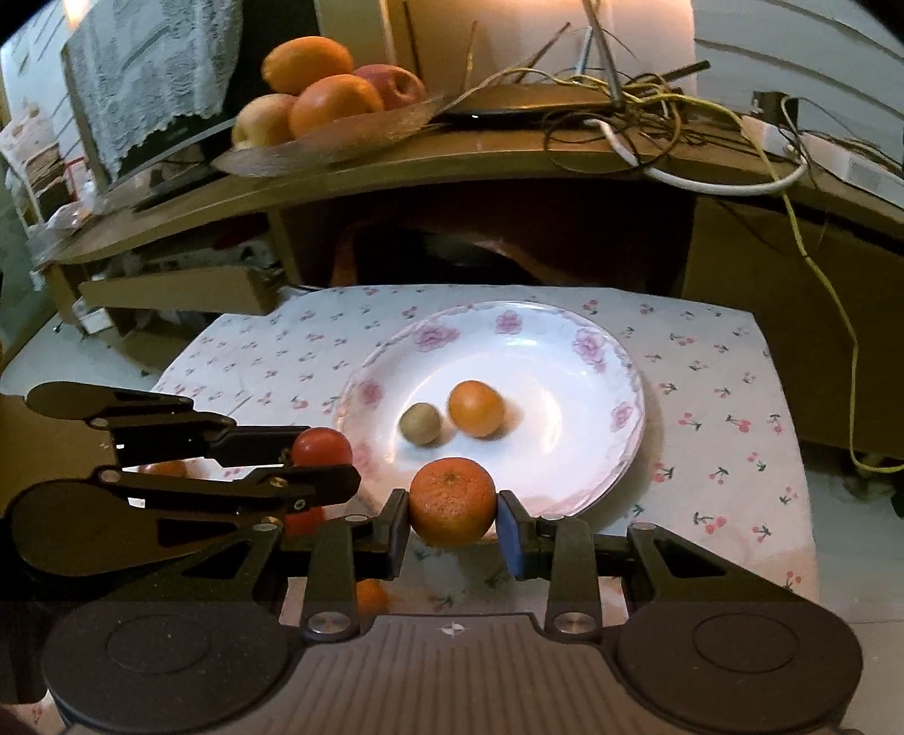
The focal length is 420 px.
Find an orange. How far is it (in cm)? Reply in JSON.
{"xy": [453, 493], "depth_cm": 12.1}
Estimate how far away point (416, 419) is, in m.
0.212
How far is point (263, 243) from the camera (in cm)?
36.4
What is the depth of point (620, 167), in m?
0.222
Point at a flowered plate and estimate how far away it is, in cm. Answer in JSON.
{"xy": [569, 386], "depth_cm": 22.9}
